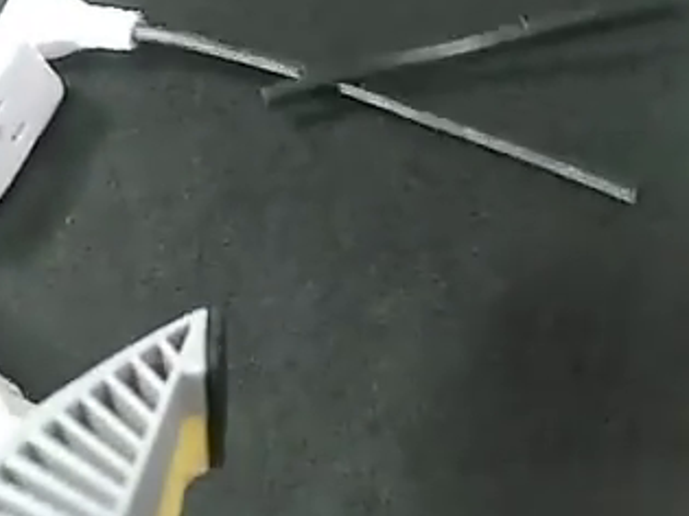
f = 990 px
Q: What's the as-the-crow-flies distance from the loose plug located at [60, 18] to pixel [574, 471], in inches? No need to be exact. Leave out the unit.
A: 7
Q: Which is further off, the loose plug located at [60, 18] or pixel [416, 374]?
A: loose plug located at [60, 18]
Q: Say which is more distant from the camera: pixel [5, 464] or pixel [565, 307].
A: pixel [565, 307]
